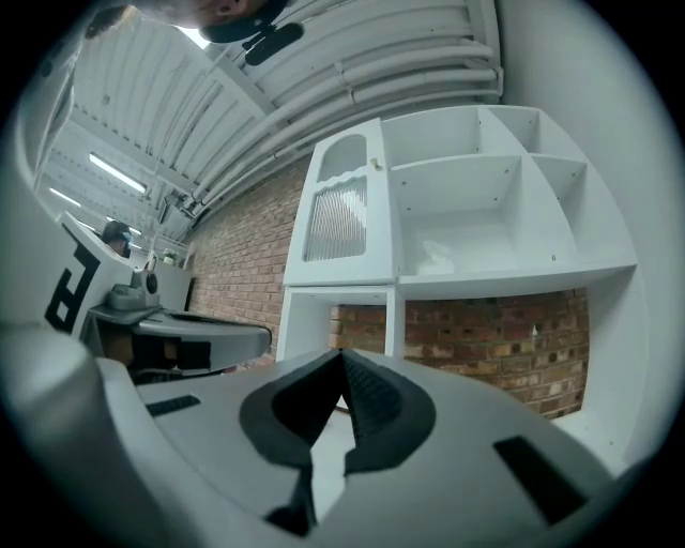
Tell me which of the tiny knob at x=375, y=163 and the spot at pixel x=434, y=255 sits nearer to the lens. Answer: tiny knob at x=375, y=163
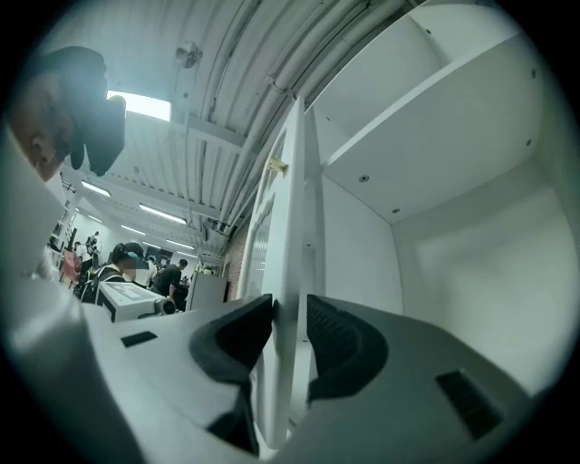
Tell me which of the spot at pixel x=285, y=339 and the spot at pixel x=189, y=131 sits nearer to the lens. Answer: spot at pixel x=285, y=339
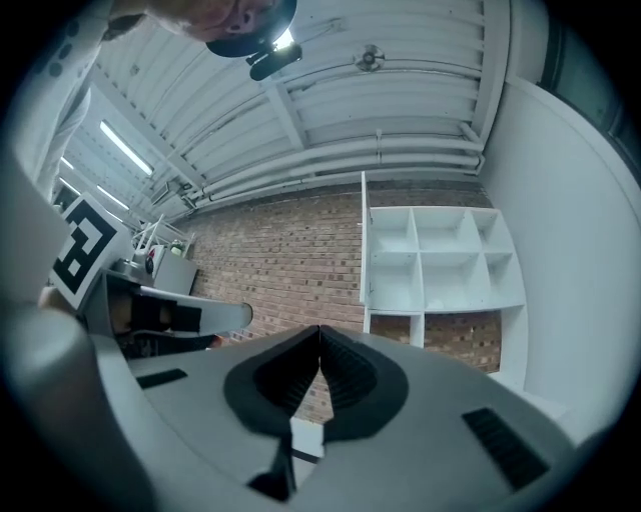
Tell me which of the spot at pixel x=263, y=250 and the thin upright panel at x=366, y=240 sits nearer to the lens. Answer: thin upright panel at x=366, y=240
